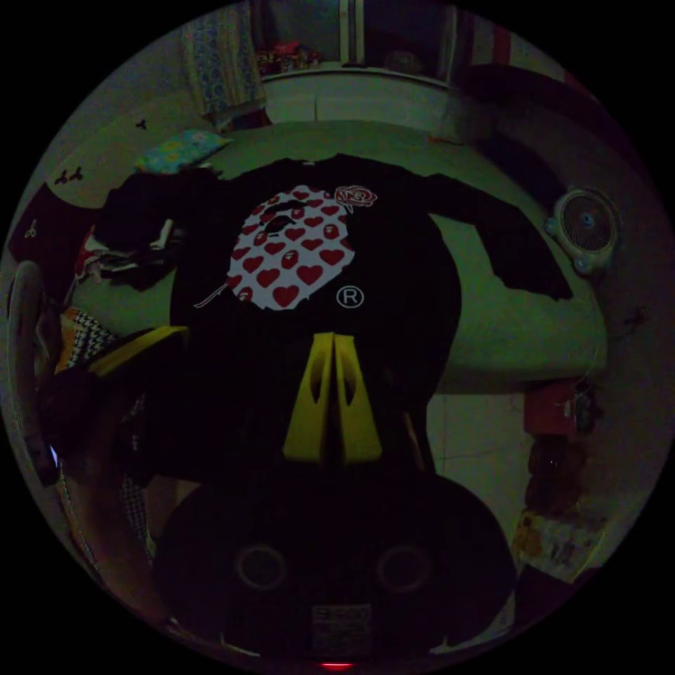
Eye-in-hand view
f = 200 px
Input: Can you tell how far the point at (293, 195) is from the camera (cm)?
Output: 47.8 cm
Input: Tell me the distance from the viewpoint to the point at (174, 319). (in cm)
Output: 36.9 cm
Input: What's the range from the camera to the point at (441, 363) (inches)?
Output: 12.7 in
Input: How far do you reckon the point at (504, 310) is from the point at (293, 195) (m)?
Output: 0.640 m
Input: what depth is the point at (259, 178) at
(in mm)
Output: 527 mm
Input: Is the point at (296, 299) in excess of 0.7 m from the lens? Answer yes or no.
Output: no
